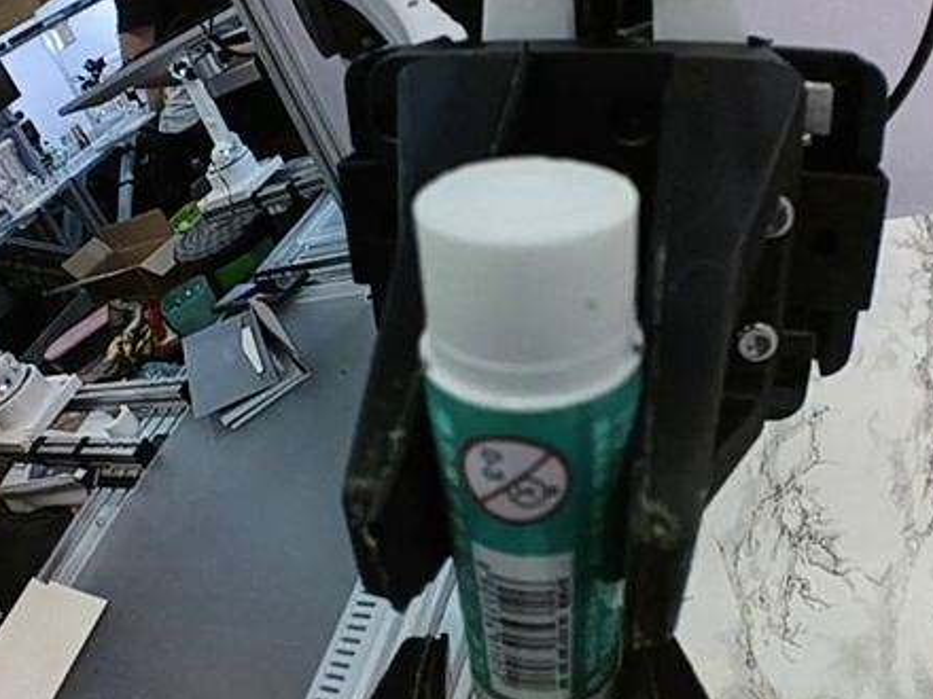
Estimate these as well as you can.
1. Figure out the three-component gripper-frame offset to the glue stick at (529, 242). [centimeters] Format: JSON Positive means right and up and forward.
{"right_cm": 0.1, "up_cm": 6.9, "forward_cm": -1.4}
